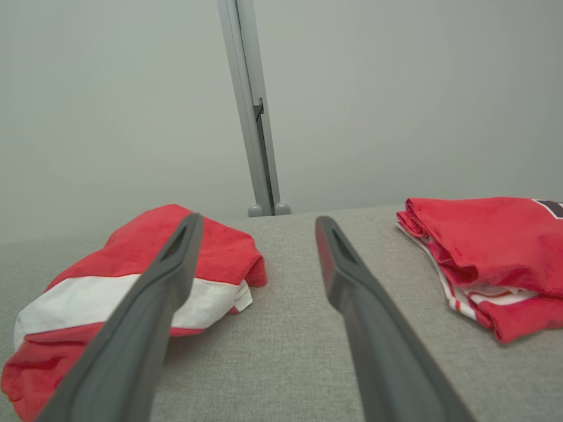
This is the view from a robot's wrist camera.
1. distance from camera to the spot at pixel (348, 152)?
25.8 inches.
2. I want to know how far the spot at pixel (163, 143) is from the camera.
26.5 inches.
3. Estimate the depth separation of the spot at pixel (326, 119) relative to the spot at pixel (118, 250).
16.2 inches.
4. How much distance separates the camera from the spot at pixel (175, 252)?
3.4 inches.
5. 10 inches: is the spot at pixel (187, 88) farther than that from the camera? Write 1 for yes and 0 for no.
1
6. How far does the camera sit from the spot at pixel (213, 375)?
8.1 inches.
